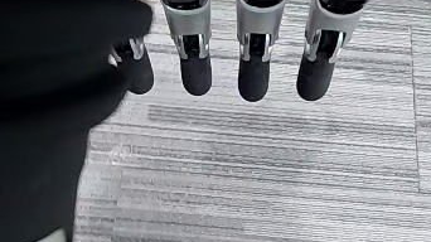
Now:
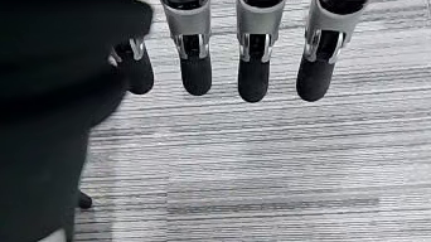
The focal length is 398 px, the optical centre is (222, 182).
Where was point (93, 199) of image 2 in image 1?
hidden
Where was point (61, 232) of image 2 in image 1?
on the gripper
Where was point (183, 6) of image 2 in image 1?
on the gripper
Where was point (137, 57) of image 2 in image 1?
on the gripper
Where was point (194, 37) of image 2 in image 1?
on the gripper
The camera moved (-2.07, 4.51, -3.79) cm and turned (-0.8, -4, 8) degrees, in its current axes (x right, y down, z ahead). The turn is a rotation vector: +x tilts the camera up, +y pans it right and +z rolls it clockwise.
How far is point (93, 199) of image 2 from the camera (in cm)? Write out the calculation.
Same point in image 1: hidden, so can't triangulate
Depth ≈ 62.7 cm
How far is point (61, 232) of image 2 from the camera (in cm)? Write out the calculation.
Same point in image 1: it moves with the camera, so can't triangulate
Depth ≈ 7.1 cm
